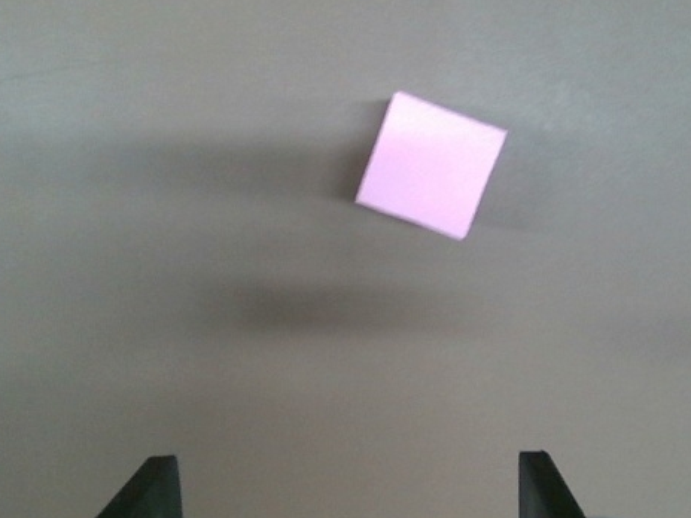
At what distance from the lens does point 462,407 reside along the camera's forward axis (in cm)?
37.8

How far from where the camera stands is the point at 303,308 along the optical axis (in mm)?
376

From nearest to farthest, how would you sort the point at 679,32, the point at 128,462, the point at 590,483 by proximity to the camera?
the point at 679,32 → the point at 590,483 → the point at 128,462

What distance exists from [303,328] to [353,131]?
5.11 inches

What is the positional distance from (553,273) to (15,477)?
15.69 inches

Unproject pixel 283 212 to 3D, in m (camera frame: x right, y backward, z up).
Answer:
(-0.038, -0.363, 0.029)

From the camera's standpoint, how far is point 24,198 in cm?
38.0

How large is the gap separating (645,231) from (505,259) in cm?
8.7

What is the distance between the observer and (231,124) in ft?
1.17

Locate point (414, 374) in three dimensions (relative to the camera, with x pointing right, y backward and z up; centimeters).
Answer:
(4.6, -37.7, -7.6)

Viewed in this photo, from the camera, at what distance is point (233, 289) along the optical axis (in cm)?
37.8

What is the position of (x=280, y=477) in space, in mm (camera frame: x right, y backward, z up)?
(-44, -404, -151)

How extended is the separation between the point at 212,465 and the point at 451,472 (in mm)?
165

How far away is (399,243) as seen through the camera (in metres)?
0.36

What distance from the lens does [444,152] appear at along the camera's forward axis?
0.30m

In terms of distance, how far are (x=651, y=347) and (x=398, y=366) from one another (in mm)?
163

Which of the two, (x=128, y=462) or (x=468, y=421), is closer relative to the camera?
(x=468, y=421)

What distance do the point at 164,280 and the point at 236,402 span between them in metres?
0.09

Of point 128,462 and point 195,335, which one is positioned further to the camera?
point 128,462

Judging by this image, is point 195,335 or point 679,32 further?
point 195,335

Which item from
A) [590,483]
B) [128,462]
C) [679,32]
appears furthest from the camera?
[128,462]

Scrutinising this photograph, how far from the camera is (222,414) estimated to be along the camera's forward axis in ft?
1.31

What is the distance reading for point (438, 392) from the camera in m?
0.38
